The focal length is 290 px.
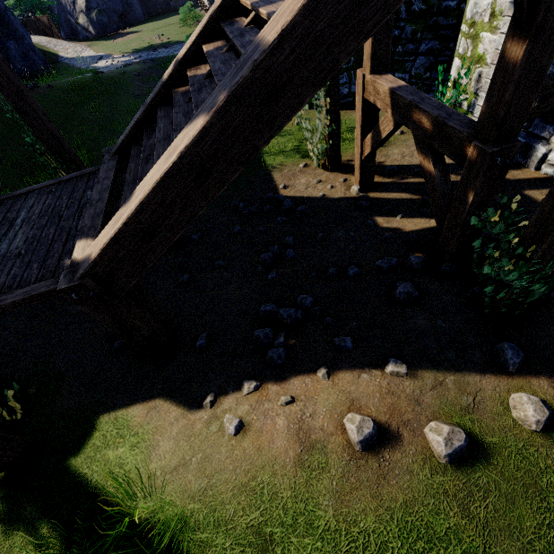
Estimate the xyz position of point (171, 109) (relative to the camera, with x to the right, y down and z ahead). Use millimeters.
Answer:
(-1630, -2594, 4504)

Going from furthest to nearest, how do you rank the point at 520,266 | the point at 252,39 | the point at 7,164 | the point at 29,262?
the point at 7,164 → the point at 29,262 → the point at 252,39 → the point at 520,266

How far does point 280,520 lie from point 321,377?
1336mm

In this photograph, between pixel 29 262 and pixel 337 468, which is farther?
pixel 29 262

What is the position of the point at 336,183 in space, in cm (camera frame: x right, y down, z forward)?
(160, -250, 767)

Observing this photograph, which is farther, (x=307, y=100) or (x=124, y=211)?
(x=124, y=211)

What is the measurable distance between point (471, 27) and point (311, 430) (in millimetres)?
9169

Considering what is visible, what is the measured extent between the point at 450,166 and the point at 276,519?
7.84 metres

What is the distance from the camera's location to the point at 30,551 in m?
2.66

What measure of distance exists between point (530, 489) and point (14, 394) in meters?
6.47

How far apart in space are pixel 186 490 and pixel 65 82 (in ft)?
67.4

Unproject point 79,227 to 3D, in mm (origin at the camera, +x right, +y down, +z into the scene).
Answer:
(-2814, -708, 4129)

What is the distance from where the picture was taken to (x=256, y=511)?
247 cm

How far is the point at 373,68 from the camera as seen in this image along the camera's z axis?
16.8 ft

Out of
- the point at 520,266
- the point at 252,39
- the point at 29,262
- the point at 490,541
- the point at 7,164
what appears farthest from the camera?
the point at 7,164

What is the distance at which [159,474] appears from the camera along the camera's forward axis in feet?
9.33

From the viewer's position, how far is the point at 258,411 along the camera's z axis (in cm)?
312

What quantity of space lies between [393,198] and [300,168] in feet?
10.2

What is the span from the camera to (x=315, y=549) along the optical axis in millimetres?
2262

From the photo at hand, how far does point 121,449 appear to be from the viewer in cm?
319

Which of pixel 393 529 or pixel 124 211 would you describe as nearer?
pixel 393 529

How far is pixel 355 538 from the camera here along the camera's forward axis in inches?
89.4

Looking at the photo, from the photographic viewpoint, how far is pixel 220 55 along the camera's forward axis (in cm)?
368
